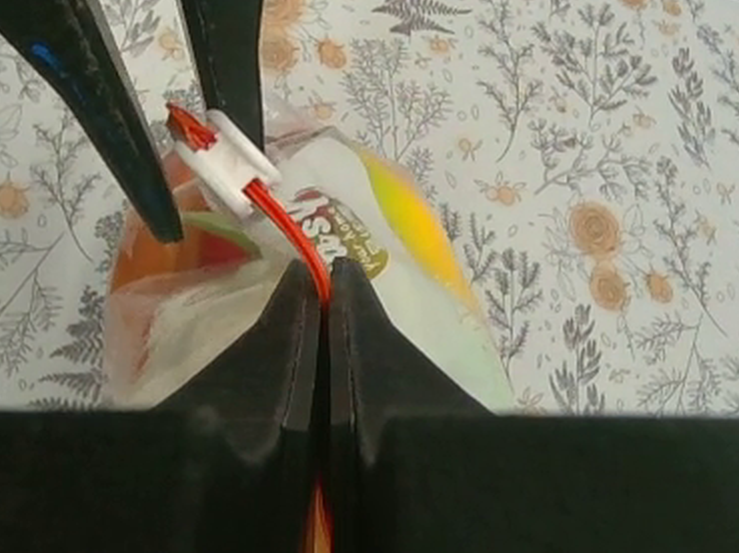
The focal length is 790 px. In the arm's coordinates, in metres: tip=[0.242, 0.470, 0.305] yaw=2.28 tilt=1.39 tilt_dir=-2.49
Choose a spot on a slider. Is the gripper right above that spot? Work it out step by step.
Slider: at (219, 153)
Where the gripper would land: (169, 479)
Offset right in the image: about -0.025 m, ignoring height (the point only appears right of the landing spot because of the viewpoint)
Offset up in the image: about 0.007 m
Image right, in the arm's axes = (cos(yaw), sin(yaw)) = (cos(2.28), sin(2.28)) = (-0.651, 0.759)
Image up, in the arm's axes = (-sin(yaw), cos(yaw)) = (-0.759, -0.651)
Move = offset right * image right + offset up * image up = -0.025 * (-0.651, 0.759) + 0.007 * (-0.759, -0.651) = (0.011, -0.024) m
Goal = tip + move = (0.242, 0.470) + (0.011, -0.024) = (0.253, 0.446) m
Distance to move = sqrt(0.011^2 + (-0.024)^2) = 0.026 m
Lined up (within 0.02 m)? 0.026 >= 0.02, so no
